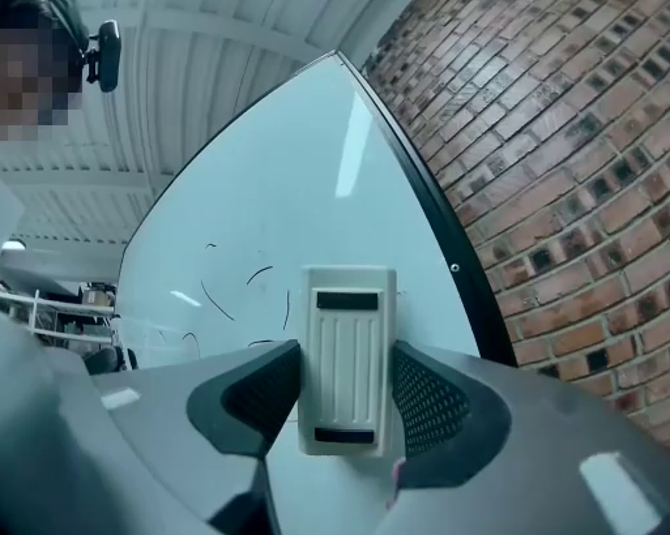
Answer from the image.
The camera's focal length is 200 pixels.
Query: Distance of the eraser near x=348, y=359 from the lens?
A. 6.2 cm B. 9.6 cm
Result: B.
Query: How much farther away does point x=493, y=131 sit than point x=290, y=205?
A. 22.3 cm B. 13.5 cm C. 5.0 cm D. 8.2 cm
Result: B.
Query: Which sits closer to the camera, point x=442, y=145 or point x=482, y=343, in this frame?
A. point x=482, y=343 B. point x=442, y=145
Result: A.
